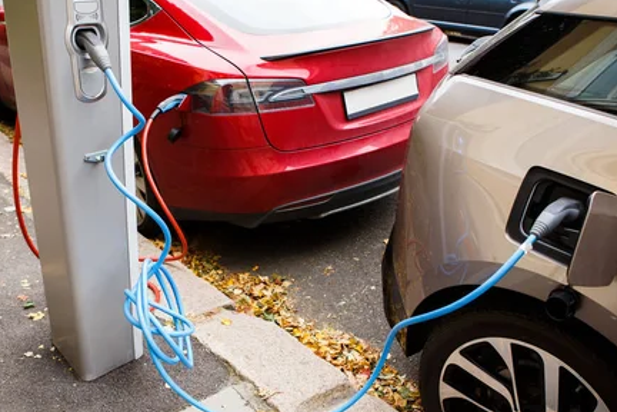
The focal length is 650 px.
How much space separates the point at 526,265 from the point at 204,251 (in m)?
2.33

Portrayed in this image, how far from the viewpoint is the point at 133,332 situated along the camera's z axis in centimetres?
254

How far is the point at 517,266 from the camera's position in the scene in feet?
5.98

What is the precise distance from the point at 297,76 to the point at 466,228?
141 cm

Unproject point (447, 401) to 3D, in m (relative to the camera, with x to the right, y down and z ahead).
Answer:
(0.46, 0.64, 2.19)

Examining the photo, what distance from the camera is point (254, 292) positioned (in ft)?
11.0

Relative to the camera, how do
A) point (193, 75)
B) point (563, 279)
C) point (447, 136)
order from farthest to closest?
point (193, 75), point (447, 136), point (563, 279)

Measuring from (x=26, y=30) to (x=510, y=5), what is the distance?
1018 centimetres

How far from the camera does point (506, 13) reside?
10.9 metres

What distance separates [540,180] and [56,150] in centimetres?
147

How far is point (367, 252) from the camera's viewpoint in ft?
12.4

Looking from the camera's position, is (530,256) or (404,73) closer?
(530,256)

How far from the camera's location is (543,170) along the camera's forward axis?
180cm

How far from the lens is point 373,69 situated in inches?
132

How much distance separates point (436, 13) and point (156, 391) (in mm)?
10863

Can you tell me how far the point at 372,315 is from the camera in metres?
3.22

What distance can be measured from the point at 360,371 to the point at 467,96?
4.24 ft

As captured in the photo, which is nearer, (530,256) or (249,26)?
(530,256)

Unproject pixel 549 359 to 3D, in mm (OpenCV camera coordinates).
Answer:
(667, 425, 1837)

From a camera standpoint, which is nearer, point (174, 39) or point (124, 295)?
point (124, 295)

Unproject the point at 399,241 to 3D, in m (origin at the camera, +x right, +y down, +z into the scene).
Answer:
(0.33, 0.13, 2.36)

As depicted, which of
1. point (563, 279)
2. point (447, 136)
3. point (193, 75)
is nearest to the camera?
point (563, 279)

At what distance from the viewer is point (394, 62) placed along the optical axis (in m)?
3.47
